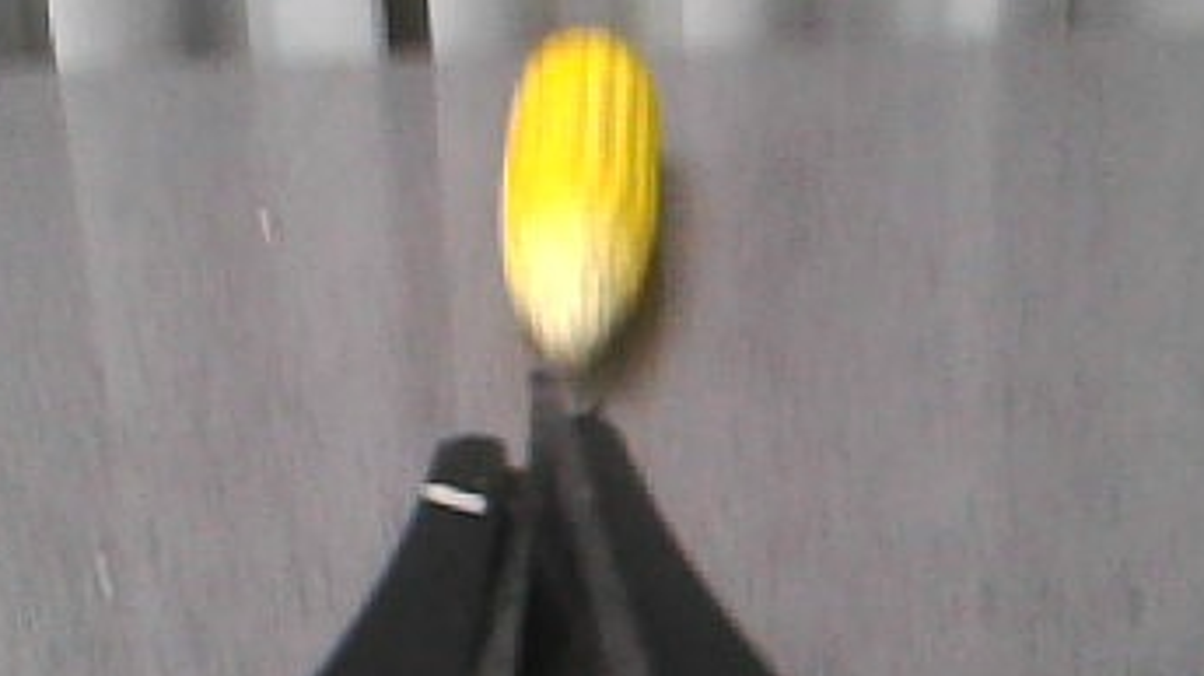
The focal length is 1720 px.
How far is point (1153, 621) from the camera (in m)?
0.350
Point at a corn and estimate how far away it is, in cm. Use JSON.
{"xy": [579, 183], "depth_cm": 48.9}
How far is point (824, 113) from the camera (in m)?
0.672
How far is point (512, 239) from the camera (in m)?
0.479
